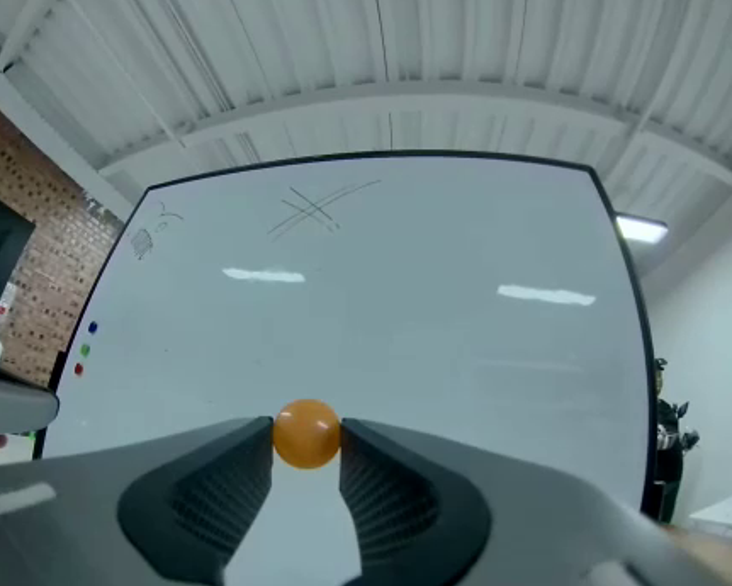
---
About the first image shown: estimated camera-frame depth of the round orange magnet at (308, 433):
10.1 cm
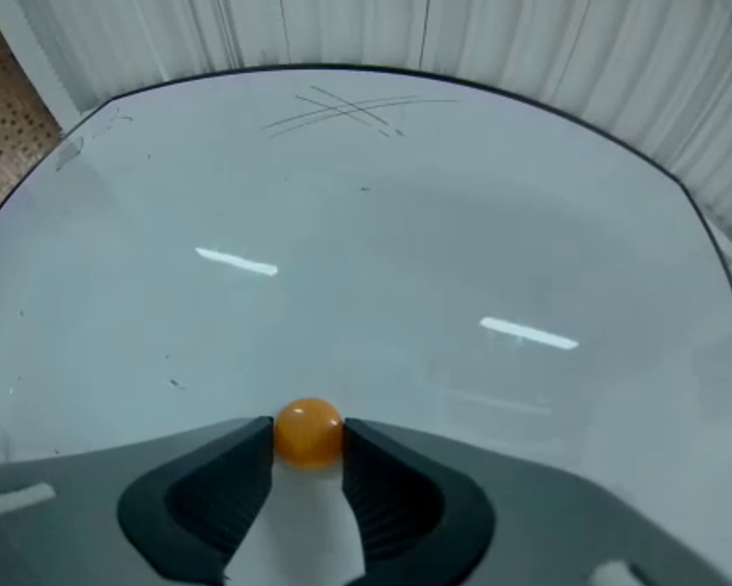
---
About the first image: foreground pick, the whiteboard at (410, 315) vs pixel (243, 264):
The whiteboard at (410, 315)
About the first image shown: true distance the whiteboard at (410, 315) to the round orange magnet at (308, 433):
27.8 cm
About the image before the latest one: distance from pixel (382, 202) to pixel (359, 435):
43.0 cm
